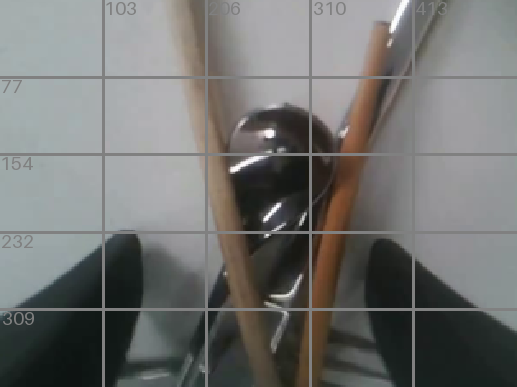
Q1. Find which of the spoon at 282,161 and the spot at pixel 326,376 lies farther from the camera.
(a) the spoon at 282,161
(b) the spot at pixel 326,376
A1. (b)

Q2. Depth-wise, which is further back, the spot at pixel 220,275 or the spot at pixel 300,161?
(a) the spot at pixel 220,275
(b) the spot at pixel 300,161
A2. (a)

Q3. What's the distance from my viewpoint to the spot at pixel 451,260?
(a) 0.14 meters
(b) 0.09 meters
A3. (a)

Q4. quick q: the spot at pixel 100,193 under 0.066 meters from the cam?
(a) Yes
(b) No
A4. (b)

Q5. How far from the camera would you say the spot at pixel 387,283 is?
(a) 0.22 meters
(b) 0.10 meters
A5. (b)

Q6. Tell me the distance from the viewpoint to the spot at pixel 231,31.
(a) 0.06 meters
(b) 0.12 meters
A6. (b)

